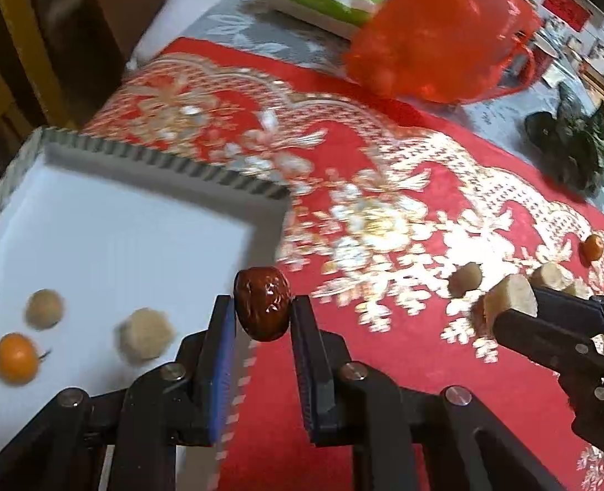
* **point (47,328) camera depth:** 18.5 cm
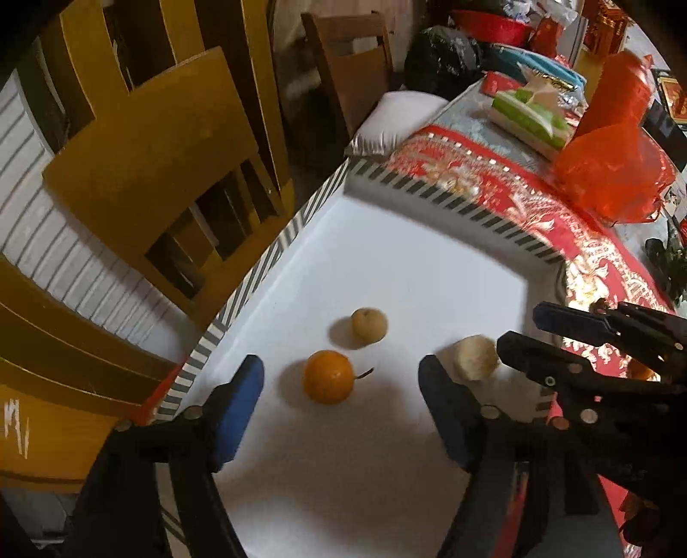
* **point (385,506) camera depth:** 12.8 cm
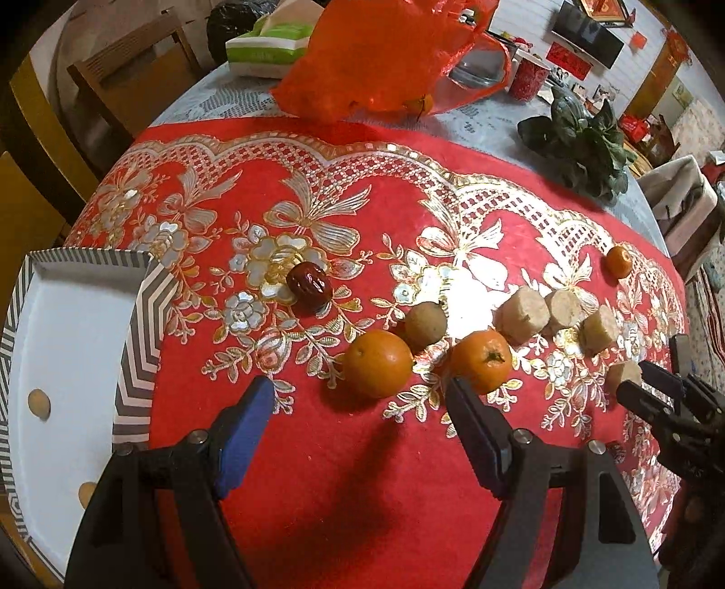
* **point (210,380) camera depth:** 14.1 cm
